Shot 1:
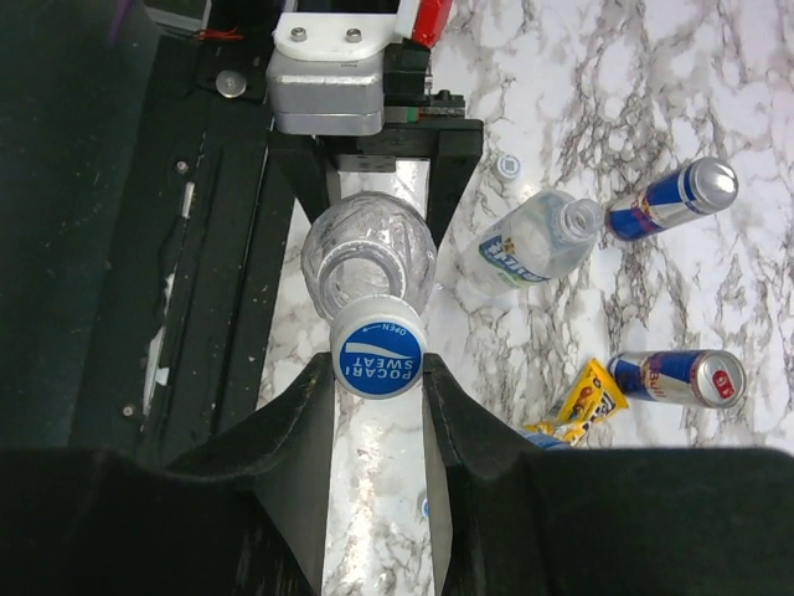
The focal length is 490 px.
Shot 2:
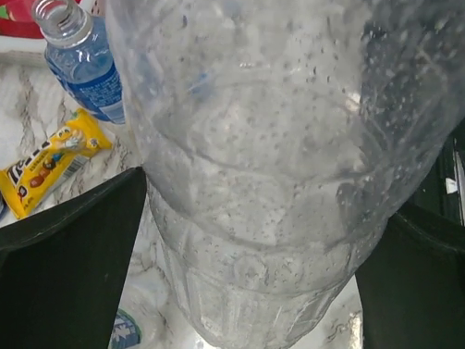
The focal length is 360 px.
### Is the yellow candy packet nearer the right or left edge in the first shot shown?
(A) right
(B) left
A

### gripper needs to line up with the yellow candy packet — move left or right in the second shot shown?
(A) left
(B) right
A

